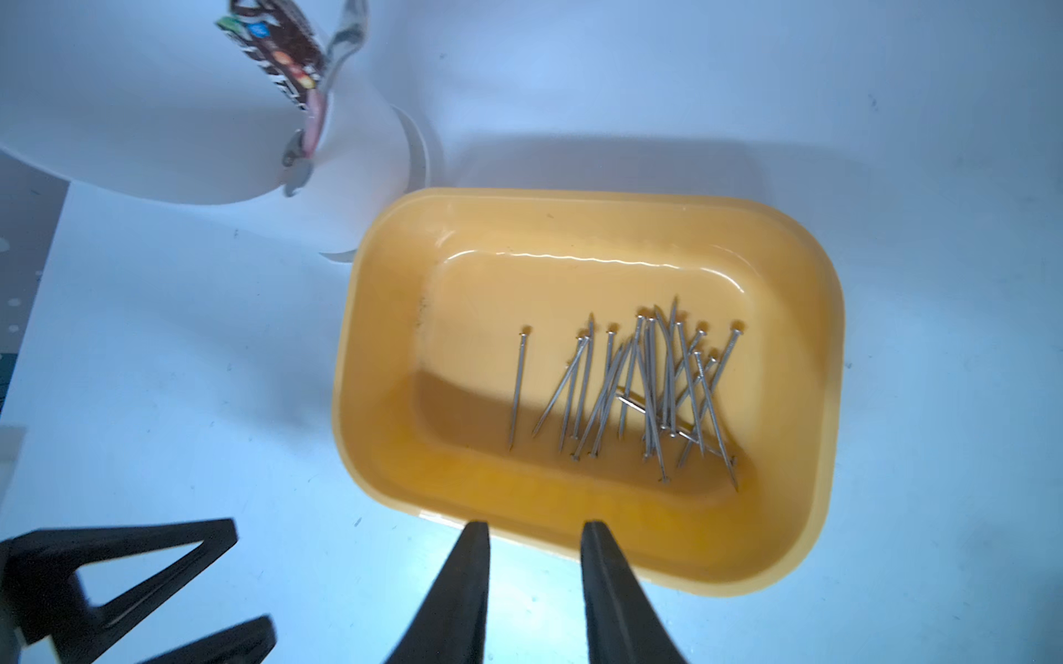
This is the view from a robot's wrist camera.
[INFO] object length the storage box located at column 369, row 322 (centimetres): 24.0
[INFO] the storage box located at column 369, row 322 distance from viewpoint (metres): 0.221
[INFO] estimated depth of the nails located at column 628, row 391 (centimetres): 22.9
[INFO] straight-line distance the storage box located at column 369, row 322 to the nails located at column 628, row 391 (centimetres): 16.1
